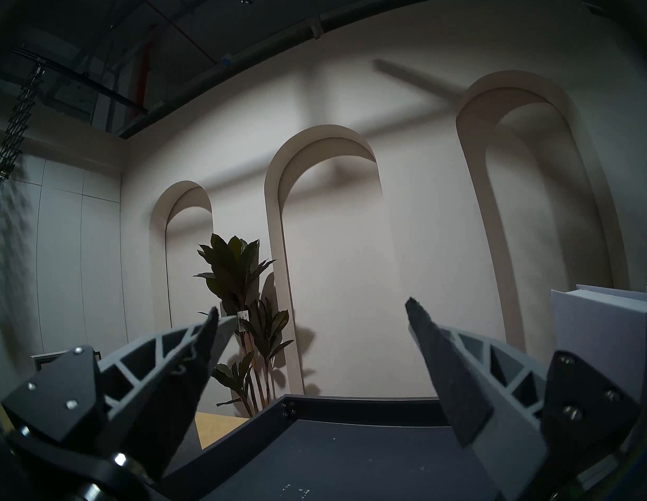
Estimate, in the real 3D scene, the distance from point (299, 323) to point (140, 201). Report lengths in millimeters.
~1914 mm
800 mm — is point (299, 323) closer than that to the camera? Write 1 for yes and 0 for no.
0
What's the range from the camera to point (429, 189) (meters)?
~1.419 m
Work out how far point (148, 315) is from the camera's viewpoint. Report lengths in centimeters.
~210.9 cm
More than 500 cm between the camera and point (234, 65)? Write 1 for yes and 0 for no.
0
